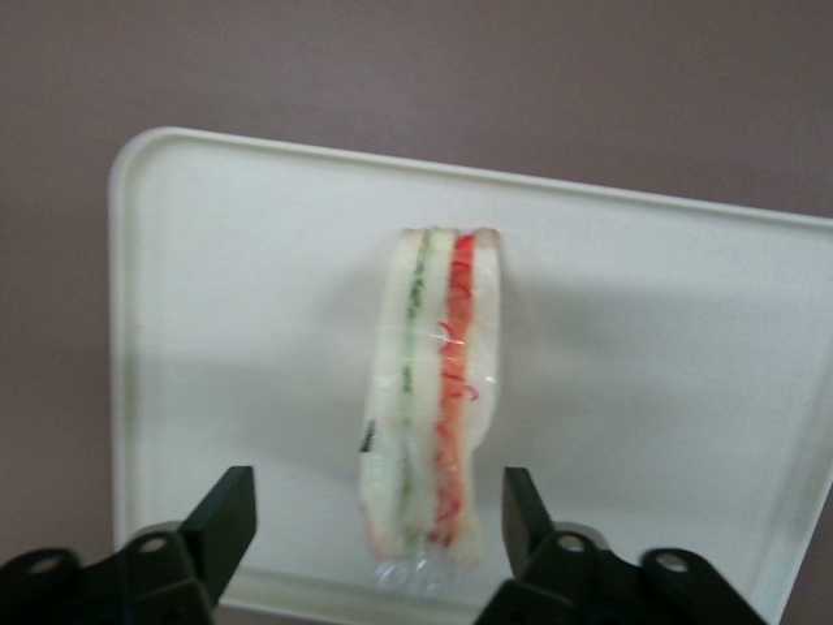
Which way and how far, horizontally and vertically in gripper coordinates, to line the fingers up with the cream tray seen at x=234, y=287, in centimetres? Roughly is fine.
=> 8 centimetres left; 5 centimetres up
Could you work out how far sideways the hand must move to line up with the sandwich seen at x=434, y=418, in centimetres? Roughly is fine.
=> 2 centimetres right
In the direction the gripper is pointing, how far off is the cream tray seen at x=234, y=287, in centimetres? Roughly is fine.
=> 11 centimetres
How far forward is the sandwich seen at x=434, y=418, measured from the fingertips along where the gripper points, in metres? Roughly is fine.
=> 0.04 metres
